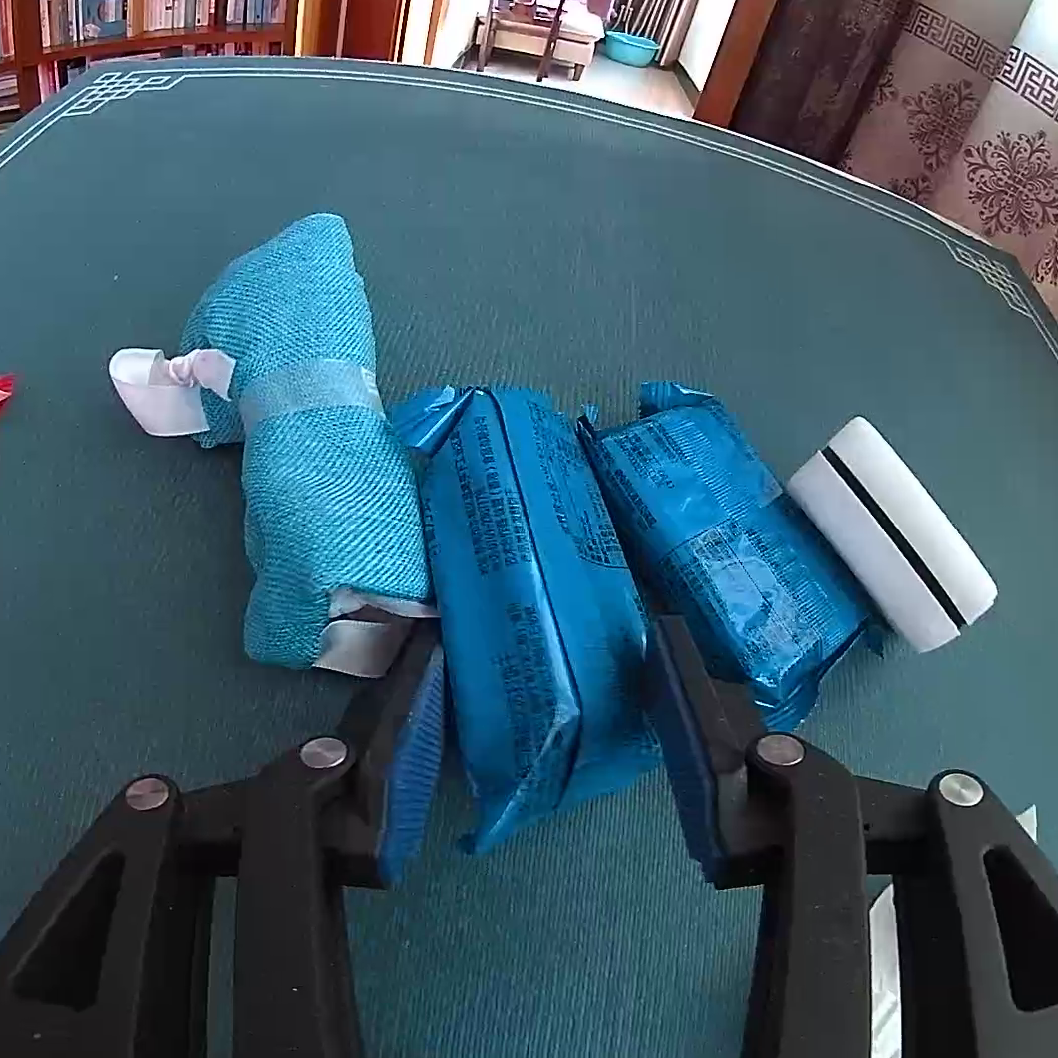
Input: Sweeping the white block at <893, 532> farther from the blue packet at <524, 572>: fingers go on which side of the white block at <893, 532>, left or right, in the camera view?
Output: Left
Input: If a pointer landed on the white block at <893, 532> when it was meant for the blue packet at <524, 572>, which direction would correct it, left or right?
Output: Left
